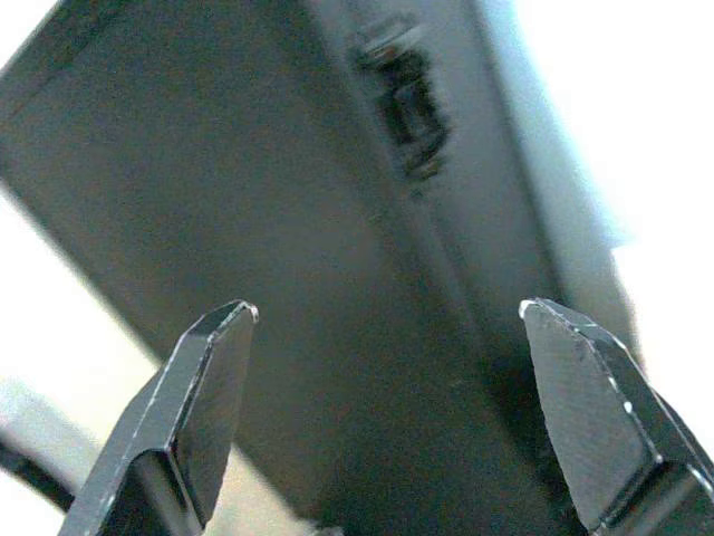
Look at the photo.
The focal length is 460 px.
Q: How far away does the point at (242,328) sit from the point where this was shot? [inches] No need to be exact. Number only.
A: 4
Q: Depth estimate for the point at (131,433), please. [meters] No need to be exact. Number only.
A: 0.07
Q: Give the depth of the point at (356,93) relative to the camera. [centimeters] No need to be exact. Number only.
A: 25
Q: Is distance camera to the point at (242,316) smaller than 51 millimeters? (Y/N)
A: N
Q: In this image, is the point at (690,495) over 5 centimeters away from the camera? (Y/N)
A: Y
